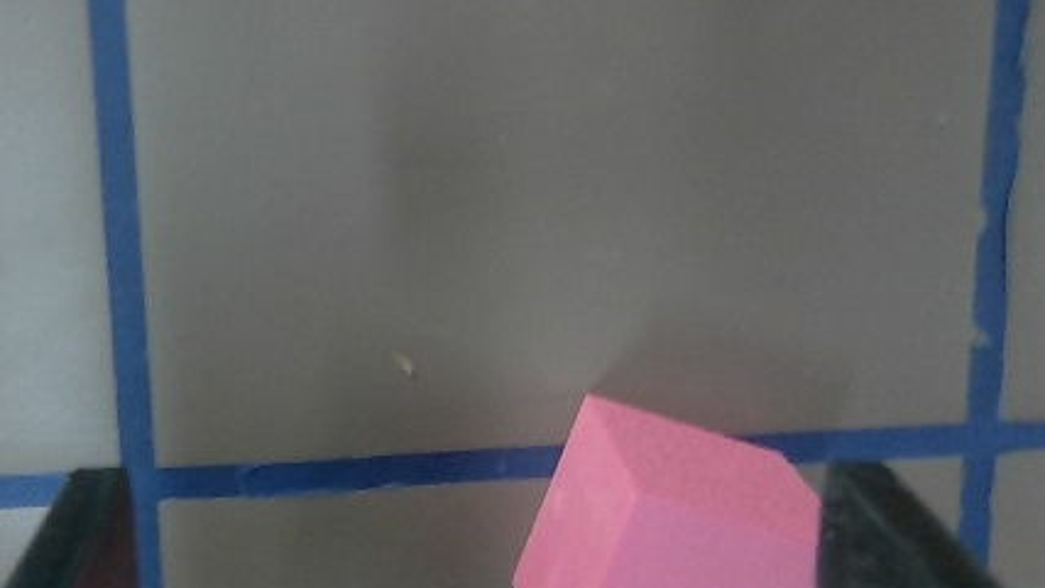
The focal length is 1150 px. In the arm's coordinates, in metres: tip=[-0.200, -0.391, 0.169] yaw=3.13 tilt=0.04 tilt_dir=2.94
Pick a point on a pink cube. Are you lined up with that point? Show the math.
Pink cube: at (661, 581)
Where the gripper would land: (424, 231)
Gap right in the image: about 0.051 m
Gap up in the image: about -0.068 m
Image right, in the arm's axes = (cos(yaw), sin(yaw)) = (cos(3.13), sin(3.13)) = (-1.000, 0.012)
Image up, in the arm's axes = (-sin(yaw), cos(yaw)) = (-0.012, -1.000)
Move = gap right * image right + gap up * image up = 0.051 * (-1.000, 0.012) + (-0.068) * (-0.012, -1.000) = (-0.050, 0.069) m
Target = tip + move = (-0.200, -0.391) + (-0.050, 0.069) = (-0.250, -0.322) m
Length of the move = sqrt((-0.050)^2 + 0.069^2) = 0.085 m
Lined up (within 0.02 m)? 0.085 >= 0.02, so no
